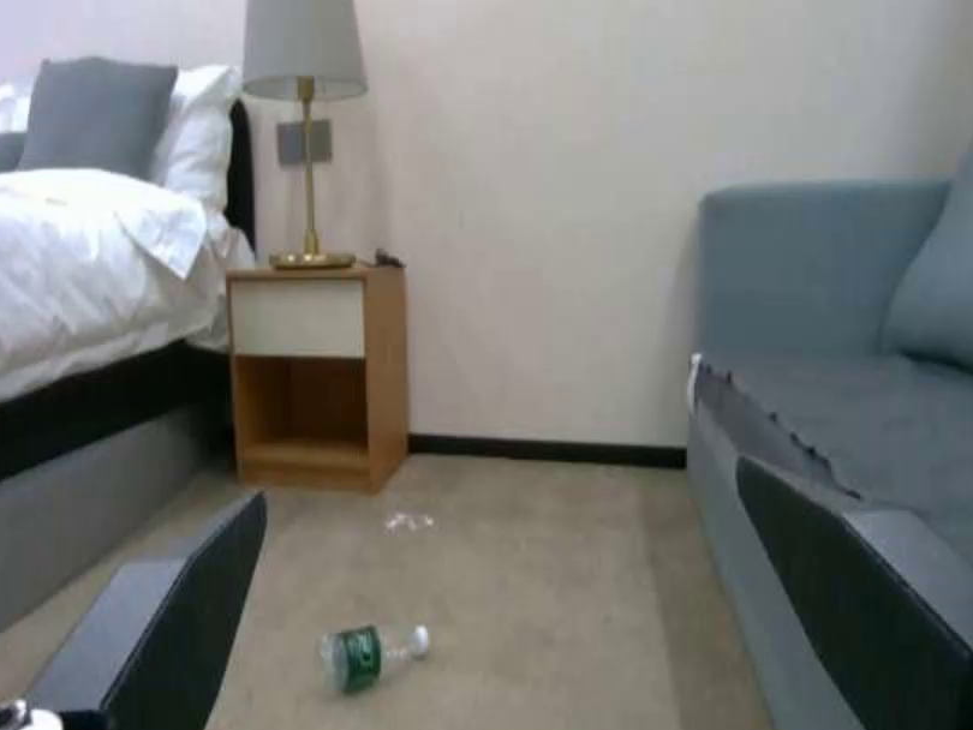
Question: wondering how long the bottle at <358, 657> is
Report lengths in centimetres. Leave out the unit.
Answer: 16.6

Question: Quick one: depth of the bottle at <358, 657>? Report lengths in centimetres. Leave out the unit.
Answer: 85.1

